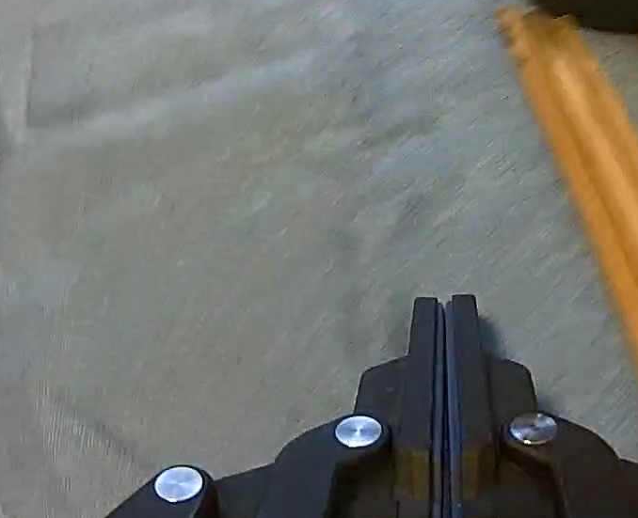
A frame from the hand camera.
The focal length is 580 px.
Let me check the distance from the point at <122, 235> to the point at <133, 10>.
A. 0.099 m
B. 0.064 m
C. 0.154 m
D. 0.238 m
C.

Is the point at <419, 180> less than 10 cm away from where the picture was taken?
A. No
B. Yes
A.

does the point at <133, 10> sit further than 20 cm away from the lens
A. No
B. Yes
B.

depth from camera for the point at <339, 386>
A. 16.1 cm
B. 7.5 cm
A.

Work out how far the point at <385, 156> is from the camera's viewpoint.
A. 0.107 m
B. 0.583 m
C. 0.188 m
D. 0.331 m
C.

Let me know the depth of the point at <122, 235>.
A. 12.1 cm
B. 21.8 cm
B.

